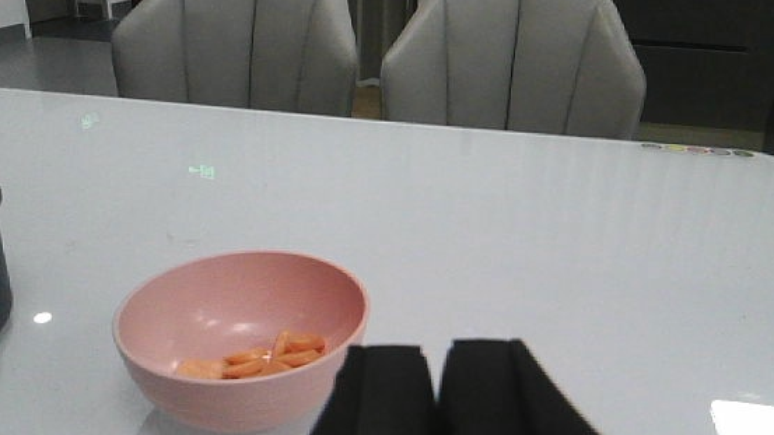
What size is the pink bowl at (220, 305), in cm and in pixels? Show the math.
True size ≈ 12.4 cm
Edges: (115, 341), (360, 341)
Size in the image = 360 - 115 = 245 px
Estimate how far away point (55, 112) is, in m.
0.882
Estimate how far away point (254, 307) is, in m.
0.436
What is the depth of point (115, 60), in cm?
130.9
